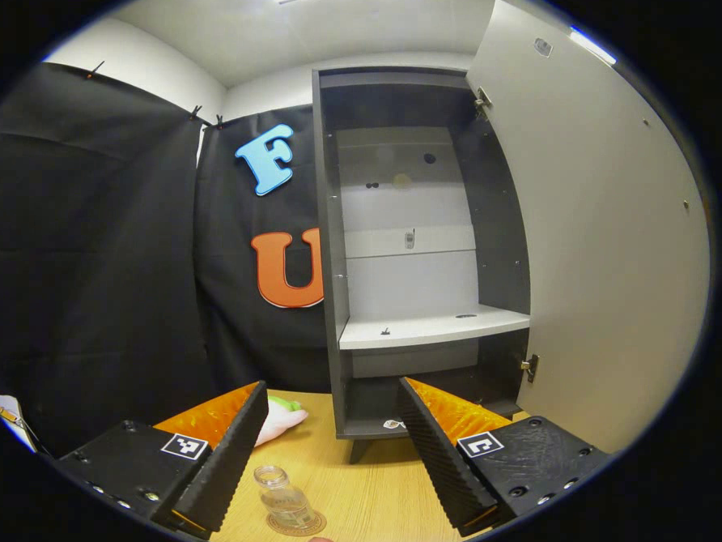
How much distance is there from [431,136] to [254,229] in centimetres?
70.6

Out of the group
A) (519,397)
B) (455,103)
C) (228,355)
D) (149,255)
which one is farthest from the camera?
(228,355)

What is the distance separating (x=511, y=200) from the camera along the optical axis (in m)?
0.44

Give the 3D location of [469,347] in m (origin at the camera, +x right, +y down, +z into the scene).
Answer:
(0.305, 0.238, 0.651)

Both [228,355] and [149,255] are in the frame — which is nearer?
[149,255]

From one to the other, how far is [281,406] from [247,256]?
59.5 cm

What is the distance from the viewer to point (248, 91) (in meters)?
1.31

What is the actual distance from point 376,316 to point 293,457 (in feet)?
1.51

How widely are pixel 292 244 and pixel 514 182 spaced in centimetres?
71.1

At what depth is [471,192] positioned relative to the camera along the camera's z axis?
0.63 m

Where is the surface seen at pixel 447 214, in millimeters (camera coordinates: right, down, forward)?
(238, -174, 668)

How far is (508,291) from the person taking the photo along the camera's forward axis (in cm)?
49.7

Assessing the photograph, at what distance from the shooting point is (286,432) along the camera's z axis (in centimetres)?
54.3

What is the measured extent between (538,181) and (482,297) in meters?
0.39

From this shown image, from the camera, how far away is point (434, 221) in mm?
668

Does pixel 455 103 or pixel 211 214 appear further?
pixel 211 214

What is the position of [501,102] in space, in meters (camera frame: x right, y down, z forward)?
(0.289, -0.372, 0.351)

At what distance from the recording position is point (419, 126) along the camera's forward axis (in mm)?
667

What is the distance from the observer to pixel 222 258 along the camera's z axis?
2.839ft

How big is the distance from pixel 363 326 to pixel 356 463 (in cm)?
35.4

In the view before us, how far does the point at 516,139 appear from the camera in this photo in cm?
35.7

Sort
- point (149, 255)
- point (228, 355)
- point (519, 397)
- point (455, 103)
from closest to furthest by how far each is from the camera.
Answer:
point (519, 397), point (455, 103), point (149, 255), point (228, 355)

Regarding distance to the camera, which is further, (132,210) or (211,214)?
(211,214)
